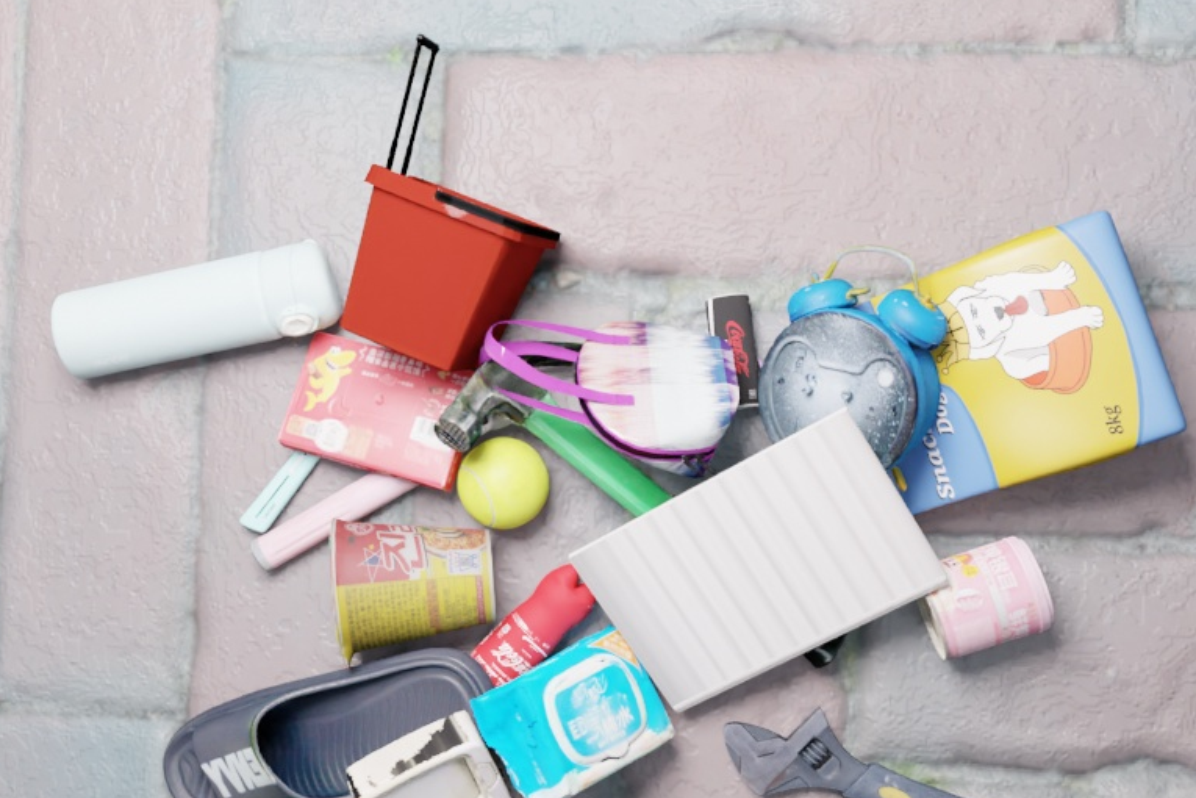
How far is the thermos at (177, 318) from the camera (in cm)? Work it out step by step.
Opposite edges: (53, 340), (336, 281)
True size across the view ≈ 21.2 cm
Apparent size = √((336 - 53)² + (340 - 281)²) = 289 px
Focal length ≈ 1430 px
Depth = focal length · true size / apparent size = 1430 · 21.2 / 289 = 104.9 cm
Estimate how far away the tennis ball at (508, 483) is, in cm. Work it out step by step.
Opposite edges: (455, 485), (550, 484)
True size across the view ≈ 6.8 cm
Apparent size = √((550 - 455)² + (485 - 484)²) = 95 px
Depth = focal length · true size / apparent size = 1430 · 6.8 / 95 = 102.4 cm
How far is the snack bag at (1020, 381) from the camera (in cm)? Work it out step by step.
Opposite edges: (890, 472), (1171, 378)
True size across the view ≈ 20.0 cm
Apparent size = √((1171 - 890)² + (472 - 378)²) = 296 px
Depth = focal length · true size / apparent size = 1430 · 20.0 / 296 = 96.6 cm
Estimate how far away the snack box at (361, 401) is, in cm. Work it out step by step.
Opposite edges: (287, 408), (458, 459)
True size across the view ≈ 13.0 cm
Apparent size = √((458 - 287)² + (459 - 408)²) = 178 px
Depth = focal length · true size / apparent size = 1430 · 13.0 / 178 = 104.4 cm
